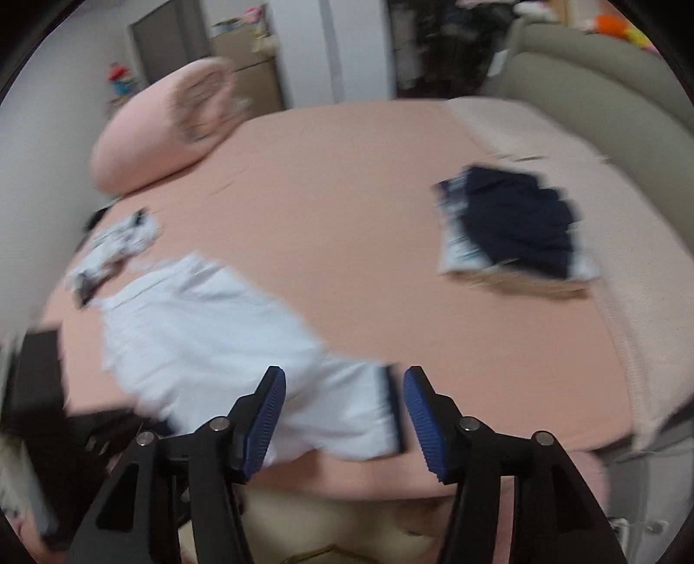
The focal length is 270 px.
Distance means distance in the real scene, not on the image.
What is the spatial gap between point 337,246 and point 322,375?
0.731 ft

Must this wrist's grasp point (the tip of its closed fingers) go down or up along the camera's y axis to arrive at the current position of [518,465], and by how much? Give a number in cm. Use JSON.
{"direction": "down", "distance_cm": 1.9}

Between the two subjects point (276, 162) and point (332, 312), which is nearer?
point (332, 312)

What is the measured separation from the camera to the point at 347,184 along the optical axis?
544 millimetres

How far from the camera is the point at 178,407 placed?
11.31 inches

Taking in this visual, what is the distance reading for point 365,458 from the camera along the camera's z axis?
23.9cm

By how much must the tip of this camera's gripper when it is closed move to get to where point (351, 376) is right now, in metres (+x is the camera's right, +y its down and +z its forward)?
(0.004, 0.045, 0.160)

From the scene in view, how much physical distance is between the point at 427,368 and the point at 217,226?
19.56 inches

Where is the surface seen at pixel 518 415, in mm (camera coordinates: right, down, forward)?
(200, 130, 241)

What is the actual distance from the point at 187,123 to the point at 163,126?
14.5cm

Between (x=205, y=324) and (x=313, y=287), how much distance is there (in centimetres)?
17.5

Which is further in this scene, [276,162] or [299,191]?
[276,162]

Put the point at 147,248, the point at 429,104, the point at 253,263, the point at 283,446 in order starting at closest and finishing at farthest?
the point at 283,446
the point at 253,263
the point at 147,248
the point at 429,104

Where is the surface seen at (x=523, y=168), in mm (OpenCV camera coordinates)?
(444, -336, 499)

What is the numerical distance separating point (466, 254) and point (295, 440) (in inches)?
12.07

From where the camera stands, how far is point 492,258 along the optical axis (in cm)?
29.5

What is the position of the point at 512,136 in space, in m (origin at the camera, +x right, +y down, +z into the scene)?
(0.513, -0.511, 0.586)

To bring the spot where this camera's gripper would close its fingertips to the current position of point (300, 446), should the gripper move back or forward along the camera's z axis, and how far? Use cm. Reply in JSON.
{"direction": "forward", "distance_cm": 12.1}

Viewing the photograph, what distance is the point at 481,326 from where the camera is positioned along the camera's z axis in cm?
31.6

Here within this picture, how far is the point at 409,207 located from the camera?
1.553 ft

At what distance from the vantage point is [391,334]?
32.7 cm

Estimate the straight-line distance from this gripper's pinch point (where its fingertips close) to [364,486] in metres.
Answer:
0.181

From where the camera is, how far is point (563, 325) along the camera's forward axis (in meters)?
0.293

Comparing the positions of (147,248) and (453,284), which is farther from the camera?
(147,248)

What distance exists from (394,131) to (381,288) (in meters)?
0.653

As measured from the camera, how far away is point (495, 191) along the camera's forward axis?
1.052 feet

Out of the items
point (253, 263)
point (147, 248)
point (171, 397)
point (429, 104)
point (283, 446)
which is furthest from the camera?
point (429, 104)
